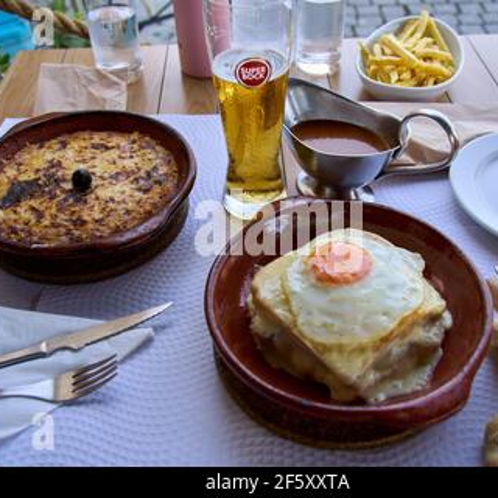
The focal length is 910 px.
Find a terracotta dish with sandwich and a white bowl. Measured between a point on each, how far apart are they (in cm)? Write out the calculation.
Terracotta dish with sandwich: at (346, 326), depth ≈ 66.0 cm
White bowl: at (411, 91), depth ≈ 104.5 cm
Difference in the image plane ≈ 25.8 cm
Depth difference = 104.5 − 66.0 = 38.5 cm
Total distance = √(difference in the image plane² + depth difference²) = √(25.8² + 38.5²) = 46.3 cm
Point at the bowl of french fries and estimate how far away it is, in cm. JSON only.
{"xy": [410, 59], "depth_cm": 106.2}
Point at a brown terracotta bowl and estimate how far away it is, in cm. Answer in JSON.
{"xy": [312, 397], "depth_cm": 65.9}
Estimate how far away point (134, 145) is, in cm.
88.5
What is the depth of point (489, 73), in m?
1.137
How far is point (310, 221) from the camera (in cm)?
78.1
